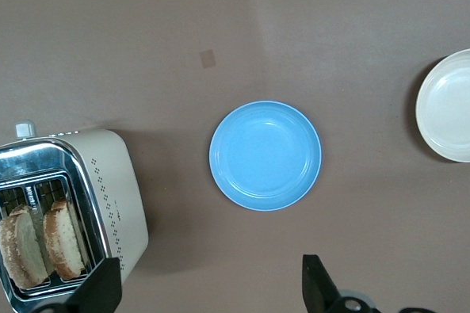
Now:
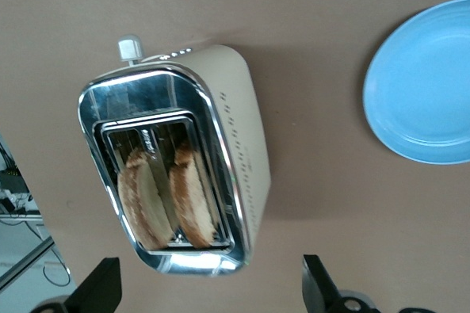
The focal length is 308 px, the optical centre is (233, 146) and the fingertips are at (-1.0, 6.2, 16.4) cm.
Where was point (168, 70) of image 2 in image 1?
[50, 143]
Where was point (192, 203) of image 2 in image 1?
[60, 237]
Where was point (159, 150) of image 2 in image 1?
[40, 203]
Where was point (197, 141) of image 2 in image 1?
[70, 193]
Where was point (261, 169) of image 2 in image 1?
[136, 223]
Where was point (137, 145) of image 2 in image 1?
[22, 202]
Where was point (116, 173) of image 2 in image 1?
out of view
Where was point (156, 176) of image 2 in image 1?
[35, 224]
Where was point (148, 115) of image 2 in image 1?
[32, 175]
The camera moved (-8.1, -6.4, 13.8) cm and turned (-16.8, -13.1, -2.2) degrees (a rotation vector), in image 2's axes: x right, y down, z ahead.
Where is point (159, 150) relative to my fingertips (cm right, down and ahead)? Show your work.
In image 1: (40, 203)
Lens distortion: small
Corrected for the turn = (40, 203) rotated by (16.8, 13.1, 2.2) degrees = (128, 105)
Disparity in y = 105 - 150 = -45 px
Pixels from centre = 105 - 146 = -41 px
Depth = (focal length · move down - pixels from centre · move ahead) / disparity = (308 · (-6.4) - (-41) · 13.8) / (-45) = (-1971.2 - (-565.8)) / (-45) = -1405.4 / (-45) = 31.2 cm
Right of the camera = (x - centre x) · depth / focal length = (159 - 233) · 31.2 / 308 = -7.5 cm
Down from the camera = (y - centre y) · depth / focal length = (150 - 146) · 31.2 / 308 = 0.4 cm
From the fingertips = (right, down, depth) - fingertips = (-7.5, 0.4, 31.2) - (-1.0, 6.2, 16.4) = (-6.5, -5.8, 14.8) cm
Between the fingers? no
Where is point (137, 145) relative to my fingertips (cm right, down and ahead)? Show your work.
In image 1: (22, 202)
Lens distortion: small
Corrected for the turn = (22, 202) rotated by (16.8, 13.1, 2.2) degrees = (114, 103)
Disparity in y = 103 - 145 = -42 px
Pixels from centre = 103 - 146 = -43 px
Depth = (focal length · move down - pixels from centre · move ahead) / disparity = (308 · (-6.4) - (-43) · 13.8) / (-42) = (-1971.2 - (-593.4)) / (-42) = -1377.8 / (-42) = 32.8 cm
Right of the camera = (x - centre x) · depth / focal length = (137 - 233) · 32.8 / 308 = -10.2 cm
Down from the camera = (y - centre y) · depth / focal length = (145 - 146) · 32.8 / 308 = -0.1 cm
From the fingertips = (right, down, depth) - fingertips = (-10.2, -0.1, 32.8) - (-1.0, 6.2, 16.4) = (-9.2, -6.3, 16.4) cm
Between the fingers? no
